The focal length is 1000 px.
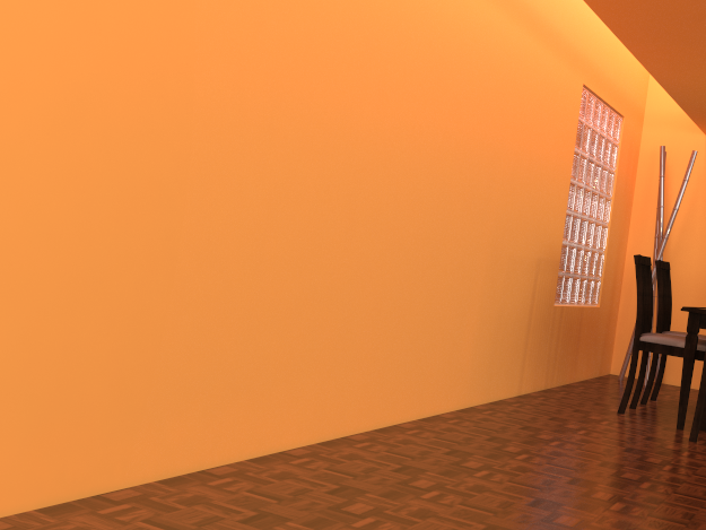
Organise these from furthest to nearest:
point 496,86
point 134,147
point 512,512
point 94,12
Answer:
point 496,86
point 512,512
point 134,147
point 94,12

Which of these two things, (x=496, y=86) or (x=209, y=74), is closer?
(x=209, y=74)

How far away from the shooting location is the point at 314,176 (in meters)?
3.05

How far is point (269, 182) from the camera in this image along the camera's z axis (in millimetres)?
2828

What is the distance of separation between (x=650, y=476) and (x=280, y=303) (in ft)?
4.91

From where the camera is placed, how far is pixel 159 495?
2.41m

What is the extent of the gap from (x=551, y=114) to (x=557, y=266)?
90cm

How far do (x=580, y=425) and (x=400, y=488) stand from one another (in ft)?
6.19

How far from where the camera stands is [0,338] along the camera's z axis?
6.56ft

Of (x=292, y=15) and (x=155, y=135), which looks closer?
(x=155, y=135)

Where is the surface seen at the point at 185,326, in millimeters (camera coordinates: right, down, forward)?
(-429, 156, 2560)

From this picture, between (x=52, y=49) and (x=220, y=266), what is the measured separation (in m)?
0.83

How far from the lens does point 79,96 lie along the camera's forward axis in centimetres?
211

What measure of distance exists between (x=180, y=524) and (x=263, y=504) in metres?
0.31

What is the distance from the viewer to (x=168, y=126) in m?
2.39

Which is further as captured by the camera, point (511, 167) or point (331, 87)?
point (511, 167)

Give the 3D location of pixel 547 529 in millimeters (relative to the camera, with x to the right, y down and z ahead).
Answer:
(497, 677, 2617)

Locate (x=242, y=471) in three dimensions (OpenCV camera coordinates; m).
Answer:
(-0.31, 0.57, 2.76)

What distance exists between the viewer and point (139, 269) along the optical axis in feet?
7.76

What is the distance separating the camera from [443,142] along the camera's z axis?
3.92 m

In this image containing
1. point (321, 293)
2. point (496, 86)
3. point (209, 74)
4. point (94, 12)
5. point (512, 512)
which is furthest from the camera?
point (496, 86)

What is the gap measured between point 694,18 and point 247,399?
2389 mm

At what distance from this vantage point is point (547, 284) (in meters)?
5.45
